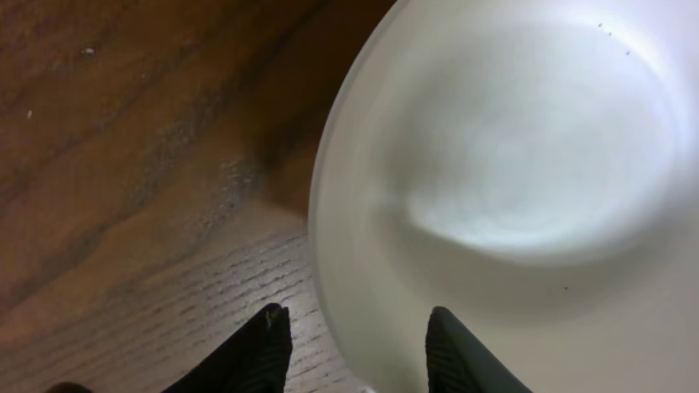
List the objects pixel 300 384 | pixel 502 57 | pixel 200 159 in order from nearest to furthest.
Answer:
pixel 502 57
pixel 200 159
pixel 300 384

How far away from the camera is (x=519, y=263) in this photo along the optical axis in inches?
4.49

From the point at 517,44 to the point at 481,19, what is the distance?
1.1 cm

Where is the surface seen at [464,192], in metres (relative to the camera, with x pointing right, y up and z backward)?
(0.031, 0.001, -0.108)

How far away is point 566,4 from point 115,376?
0.180 metres

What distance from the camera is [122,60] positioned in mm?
112

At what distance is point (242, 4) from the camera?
108 millimetres

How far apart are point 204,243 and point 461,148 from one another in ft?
0.273

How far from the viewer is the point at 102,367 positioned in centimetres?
14.1

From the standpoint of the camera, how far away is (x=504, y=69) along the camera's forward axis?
0.099 meters

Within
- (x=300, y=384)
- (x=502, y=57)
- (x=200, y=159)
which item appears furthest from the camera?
(x=300, y=384)

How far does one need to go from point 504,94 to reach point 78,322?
0.499ft

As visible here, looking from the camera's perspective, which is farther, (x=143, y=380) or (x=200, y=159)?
(x=143, y=380)

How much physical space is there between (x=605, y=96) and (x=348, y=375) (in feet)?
0.384

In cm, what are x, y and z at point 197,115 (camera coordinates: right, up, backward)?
(-4.4, 2.4, -11.6)

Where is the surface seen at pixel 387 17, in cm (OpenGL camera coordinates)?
(1.0, 4.7, -10.5)

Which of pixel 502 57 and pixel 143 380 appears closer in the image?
pixel 502 57

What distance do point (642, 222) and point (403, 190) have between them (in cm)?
6.8

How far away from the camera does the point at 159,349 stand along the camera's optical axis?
0.138m

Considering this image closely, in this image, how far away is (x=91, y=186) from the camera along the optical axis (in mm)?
122

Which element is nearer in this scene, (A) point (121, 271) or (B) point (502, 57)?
(B) point (502, 57)

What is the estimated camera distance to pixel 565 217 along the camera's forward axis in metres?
0.110

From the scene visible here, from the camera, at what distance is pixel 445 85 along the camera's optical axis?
100 millimetres
